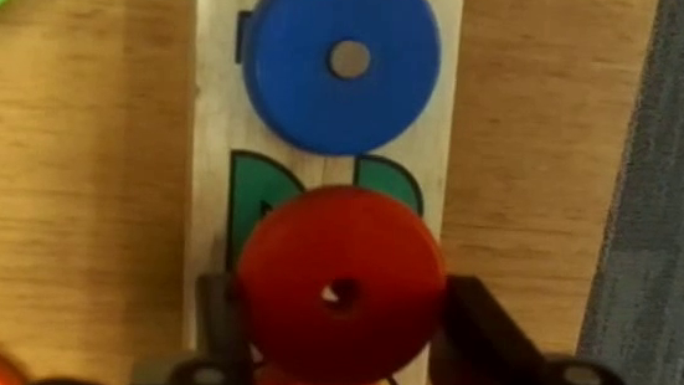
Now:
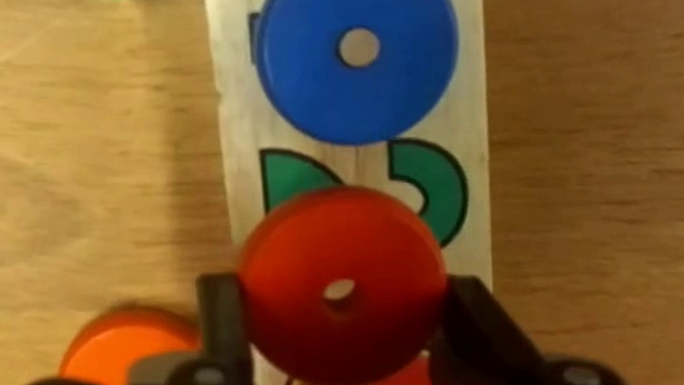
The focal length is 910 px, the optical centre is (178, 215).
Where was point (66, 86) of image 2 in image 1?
out of view
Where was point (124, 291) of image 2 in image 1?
out of view
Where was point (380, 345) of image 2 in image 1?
moved
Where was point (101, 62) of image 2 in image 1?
out of view
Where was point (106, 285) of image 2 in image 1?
out of view
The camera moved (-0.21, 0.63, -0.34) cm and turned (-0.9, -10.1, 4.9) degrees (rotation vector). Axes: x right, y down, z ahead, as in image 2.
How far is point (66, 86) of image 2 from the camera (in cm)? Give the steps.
Same point in image 1: out of view, so can't triangulate
Depth by eye ≈ 19.6 cm
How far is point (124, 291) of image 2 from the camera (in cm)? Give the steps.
Same point in image 1: out of view, so can't triangulate
Depth by eye ≈ 20.9 cm
